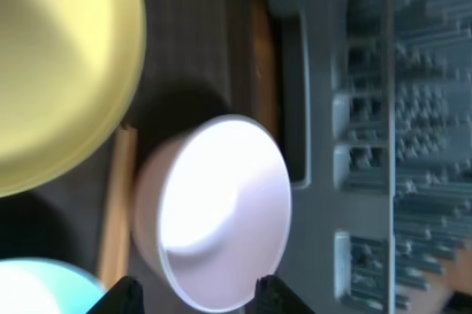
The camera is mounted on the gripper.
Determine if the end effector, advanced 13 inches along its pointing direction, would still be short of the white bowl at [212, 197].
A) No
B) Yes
A) No
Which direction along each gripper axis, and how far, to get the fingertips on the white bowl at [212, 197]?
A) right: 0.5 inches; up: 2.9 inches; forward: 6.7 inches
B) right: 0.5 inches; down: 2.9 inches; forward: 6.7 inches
B) right: 0.5 inches; down: 2.9 inches; forward: 6.7 inches
